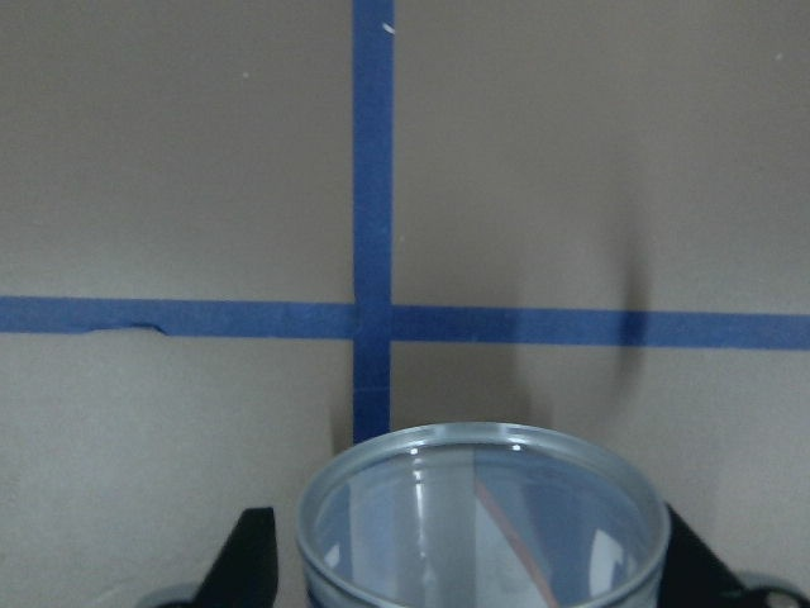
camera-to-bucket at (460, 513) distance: 16.3 cm.
